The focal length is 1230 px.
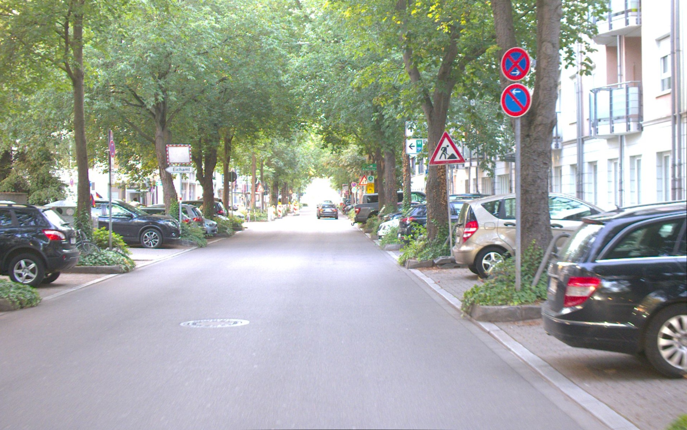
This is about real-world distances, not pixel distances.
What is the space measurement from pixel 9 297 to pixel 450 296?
660 centimetres

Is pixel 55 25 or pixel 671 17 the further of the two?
pixel 671 17

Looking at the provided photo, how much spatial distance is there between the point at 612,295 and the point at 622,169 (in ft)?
92.1

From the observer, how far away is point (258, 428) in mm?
7791

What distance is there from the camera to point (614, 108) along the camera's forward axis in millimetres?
34572

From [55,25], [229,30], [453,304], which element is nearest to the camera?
[453,304]

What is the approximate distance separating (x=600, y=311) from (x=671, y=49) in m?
23.0

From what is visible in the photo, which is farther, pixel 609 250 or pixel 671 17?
pixel 671 17

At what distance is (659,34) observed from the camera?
32.6 m

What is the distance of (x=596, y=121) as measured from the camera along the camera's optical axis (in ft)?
133

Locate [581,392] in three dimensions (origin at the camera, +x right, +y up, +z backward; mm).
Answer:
(1845, -1381, -9400)

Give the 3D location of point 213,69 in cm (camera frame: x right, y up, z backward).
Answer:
(-453, 498, -4358)

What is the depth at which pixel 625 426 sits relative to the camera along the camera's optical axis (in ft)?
26.3

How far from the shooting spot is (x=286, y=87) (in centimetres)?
5090

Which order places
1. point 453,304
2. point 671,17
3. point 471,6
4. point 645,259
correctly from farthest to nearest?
point 671,17, point 471,6, point 453,304, point 645,259

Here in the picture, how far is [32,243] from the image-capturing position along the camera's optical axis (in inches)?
926

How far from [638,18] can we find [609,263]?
24415 millimetres

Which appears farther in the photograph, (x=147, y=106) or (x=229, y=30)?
(x=147, y=106)

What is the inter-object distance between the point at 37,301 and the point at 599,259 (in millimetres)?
10795

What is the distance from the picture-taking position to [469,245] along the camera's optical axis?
23.7 m

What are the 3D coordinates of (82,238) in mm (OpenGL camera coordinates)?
(-5014, -542, -23743)

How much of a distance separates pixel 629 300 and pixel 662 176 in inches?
908

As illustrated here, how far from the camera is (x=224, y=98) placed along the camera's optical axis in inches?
2121
